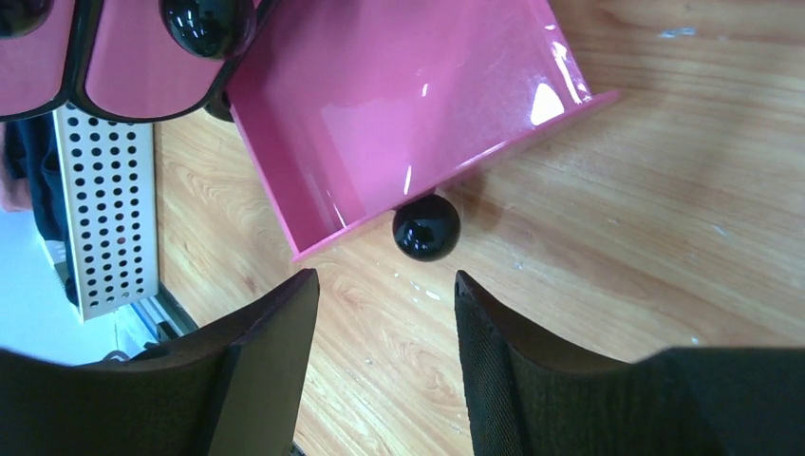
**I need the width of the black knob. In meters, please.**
0.029 m.

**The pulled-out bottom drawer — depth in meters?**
0.199 m.

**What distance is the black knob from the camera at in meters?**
0.175 m.

